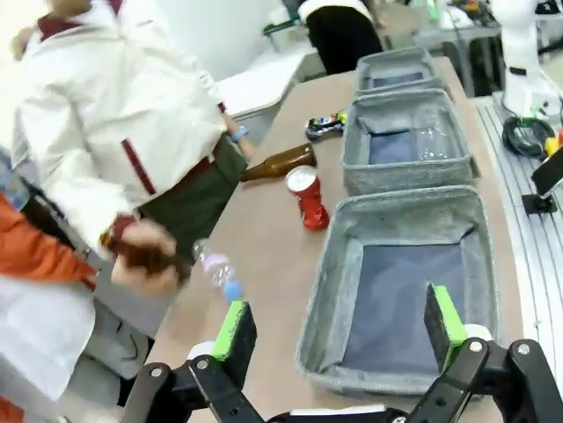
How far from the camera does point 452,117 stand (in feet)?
1.745

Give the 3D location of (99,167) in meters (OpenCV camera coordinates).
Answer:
(-0.388, -0.104, 0.599)

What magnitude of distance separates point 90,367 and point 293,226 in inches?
30.13

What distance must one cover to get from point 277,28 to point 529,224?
1.924 m

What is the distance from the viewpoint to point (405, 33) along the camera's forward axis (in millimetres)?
1596

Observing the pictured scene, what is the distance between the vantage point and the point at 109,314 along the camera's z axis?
0.889 meters

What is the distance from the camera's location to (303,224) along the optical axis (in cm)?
60.9

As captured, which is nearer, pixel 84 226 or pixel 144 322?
pixel 84 226

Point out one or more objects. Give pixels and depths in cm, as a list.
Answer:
- red can (308, 196): 51.8 cm

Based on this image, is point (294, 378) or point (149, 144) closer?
point (294, 378)

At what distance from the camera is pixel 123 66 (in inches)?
22.83

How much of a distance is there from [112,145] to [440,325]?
65.8 cm

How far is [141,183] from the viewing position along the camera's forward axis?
0.649 metres

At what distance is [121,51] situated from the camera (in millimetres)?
572

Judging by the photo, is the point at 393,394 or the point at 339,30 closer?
the point at 393,394

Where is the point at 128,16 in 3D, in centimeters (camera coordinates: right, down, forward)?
(-35.6, -46.5, 57.8)

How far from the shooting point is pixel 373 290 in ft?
1.445

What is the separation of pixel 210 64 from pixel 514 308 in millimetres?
2216
